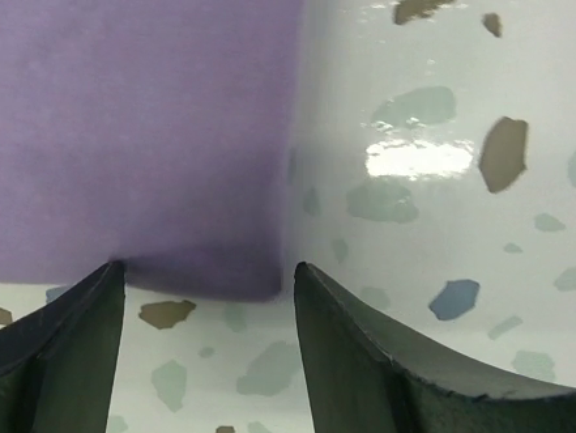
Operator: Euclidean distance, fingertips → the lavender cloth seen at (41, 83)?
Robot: 2.7 inches
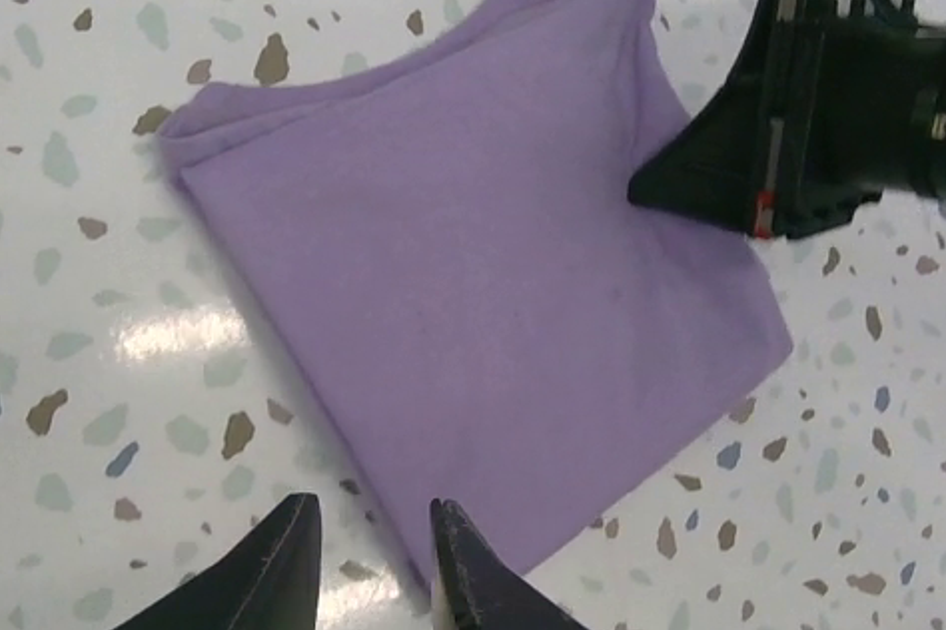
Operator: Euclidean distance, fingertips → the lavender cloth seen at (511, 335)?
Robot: 8.6 inches
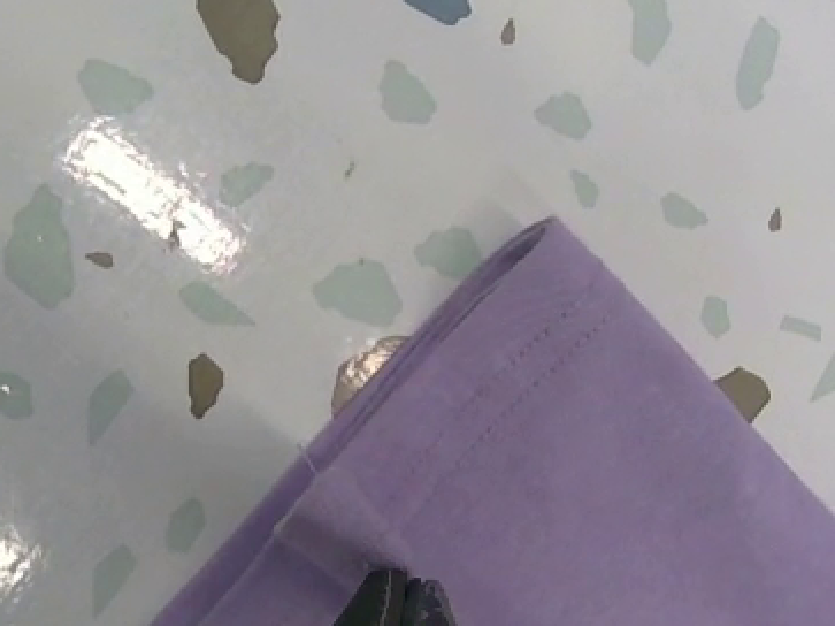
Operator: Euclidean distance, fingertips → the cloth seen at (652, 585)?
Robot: 2.9 inches
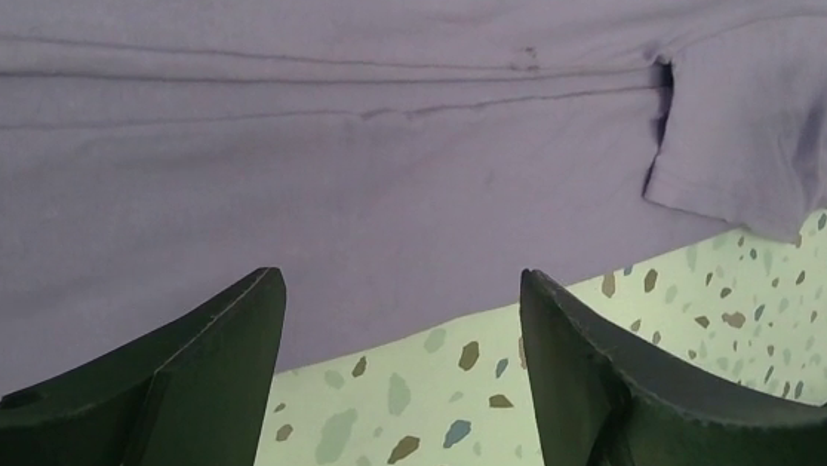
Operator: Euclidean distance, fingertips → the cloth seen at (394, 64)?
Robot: 5.8 inches
